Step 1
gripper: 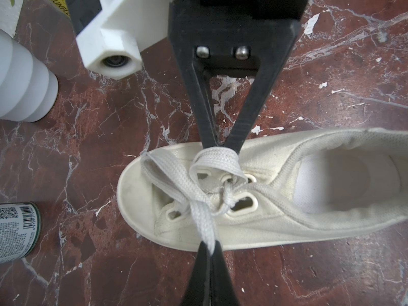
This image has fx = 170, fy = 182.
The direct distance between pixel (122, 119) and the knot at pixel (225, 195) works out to 20.4 centimetres.
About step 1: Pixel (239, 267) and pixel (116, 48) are 20.1 centimetres apart.
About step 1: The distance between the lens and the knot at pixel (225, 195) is 11.0 centimetres.
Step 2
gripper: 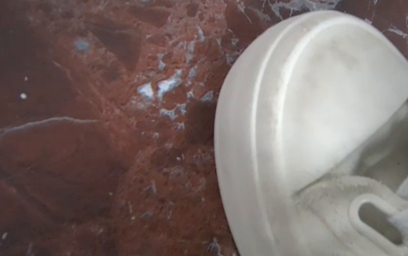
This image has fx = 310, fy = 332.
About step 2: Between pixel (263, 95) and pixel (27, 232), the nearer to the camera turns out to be pixel (263, 95).
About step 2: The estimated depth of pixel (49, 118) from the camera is 13.8 centimetres.
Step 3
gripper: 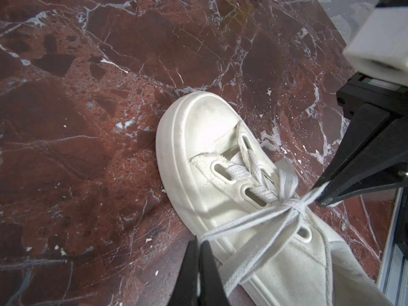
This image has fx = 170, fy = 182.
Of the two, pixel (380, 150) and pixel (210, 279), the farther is pixel (380, 150).
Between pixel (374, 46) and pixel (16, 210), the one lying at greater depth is pixel (16, 210).
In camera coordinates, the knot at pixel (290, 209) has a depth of 11.9 centimetres.
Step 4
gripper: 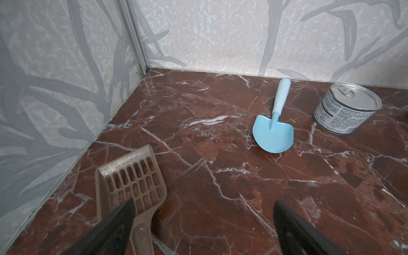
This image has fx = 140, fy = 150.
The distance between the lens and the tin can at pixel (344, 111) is 25.1 centimetres.
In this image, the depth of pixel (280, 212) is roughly 8.6 centimetres.
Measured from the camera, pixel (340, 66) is 39.9 centimetres away.
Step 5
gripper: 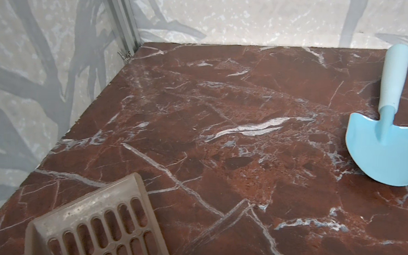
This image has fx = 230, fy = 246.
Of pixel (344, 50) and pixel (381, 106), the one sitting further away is pixel (344, 50).
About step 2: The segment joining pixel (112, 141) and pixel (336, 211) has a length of 9.0 centimetres.
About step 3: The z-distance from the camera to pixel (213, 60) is 24.3 centimetres.
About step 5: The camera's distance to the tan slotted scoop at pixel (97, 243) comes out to 17.7 centimetres.
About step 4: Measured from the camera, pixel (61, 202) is 21.4 centimetres away.
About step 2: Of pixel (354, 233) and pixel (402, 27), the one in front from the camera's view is pixel (354, 233).
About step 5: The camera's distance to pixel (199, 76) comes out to 34.6 centimetres.
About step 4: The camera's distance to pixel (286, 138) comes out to 26.2 centimetres.
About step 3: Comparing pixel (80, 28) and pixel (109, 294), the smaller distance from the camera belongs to pixel (109, 294).
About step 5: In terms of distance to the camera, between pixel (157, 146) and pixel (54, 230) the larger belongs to pixel (157, 146).
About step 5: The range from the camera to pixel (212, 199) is 20.0 centimetres.
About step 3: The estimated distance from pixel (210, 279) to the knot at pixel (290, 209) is 7.7 centimetres.
